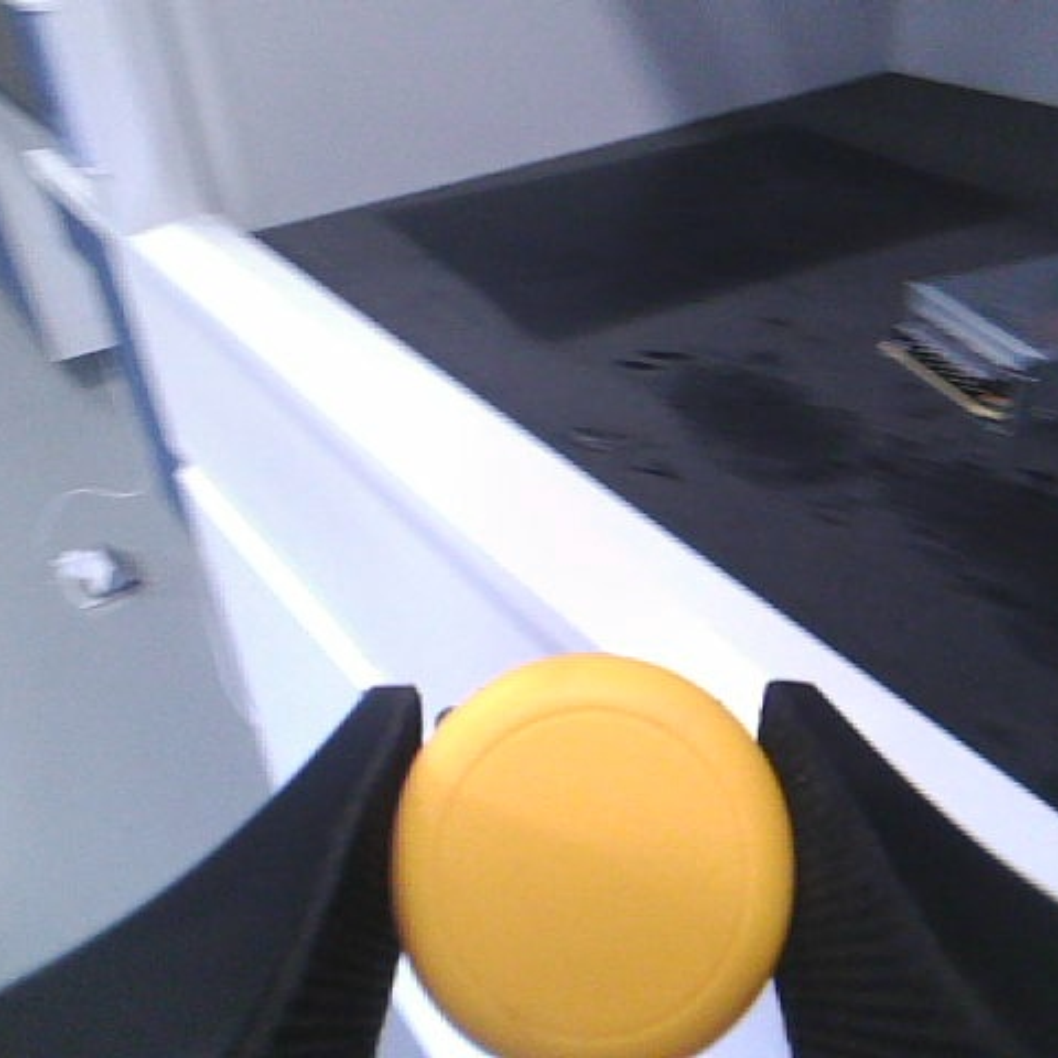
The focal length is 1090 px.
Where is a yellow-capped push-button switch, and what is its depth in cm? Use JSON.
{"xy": [594, 827], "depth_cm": 10.2}
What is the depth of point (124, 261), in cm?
83.2
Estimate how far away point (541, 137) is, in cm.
94.0
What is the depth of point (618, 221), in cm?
80.7
